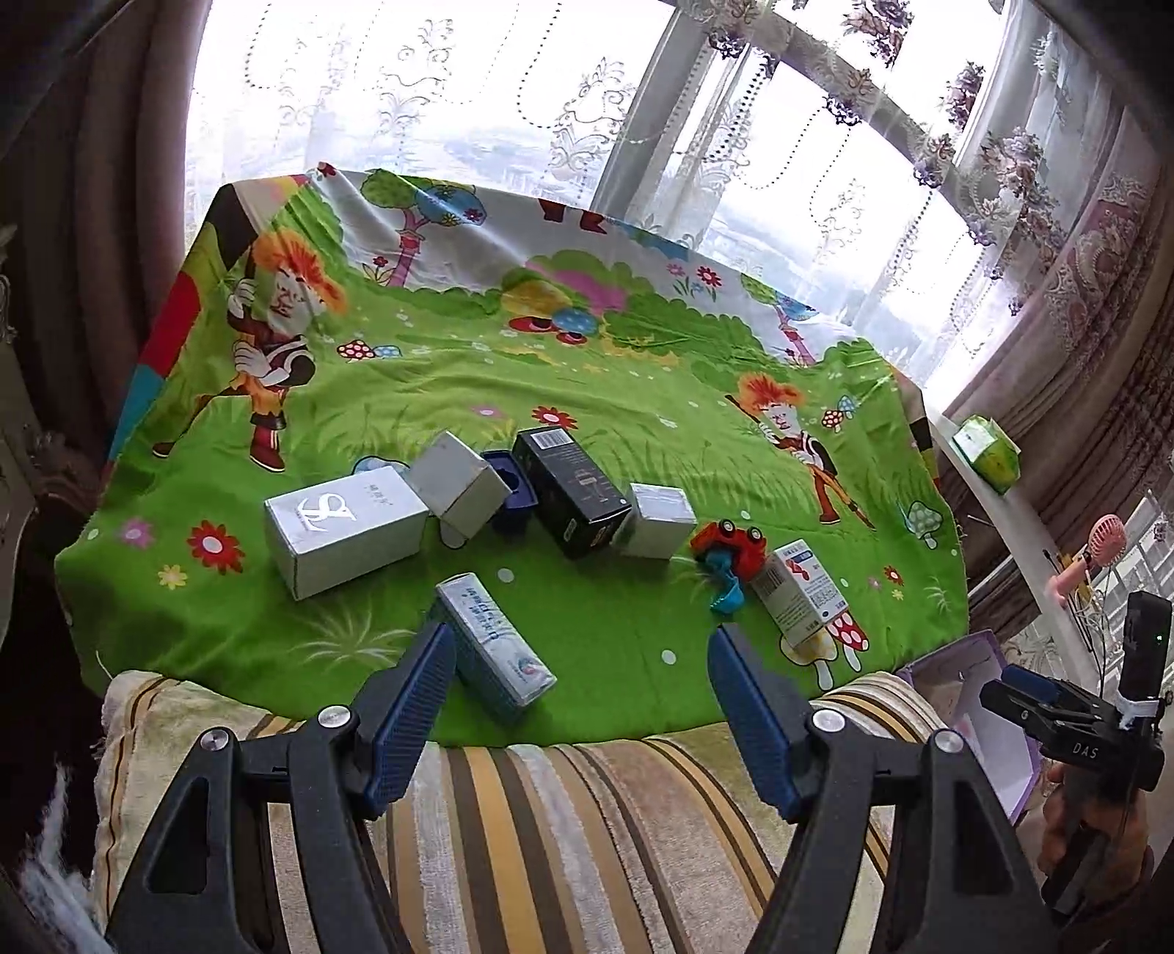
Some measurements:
Q1. In which direction, rightward or leftward from the camera, would a sideways sweep of the grey cube at 461,487 bring it into contact with the white-grey cube at 656,521? Return JSON.
A1. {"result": "rightward"}

Q2. If the white-grey cube at 656,521 were pushed straight toward the grey cube at 461,487, which way would it move from the camera's view, right or left? Return JSON.
A2. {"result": "left"}

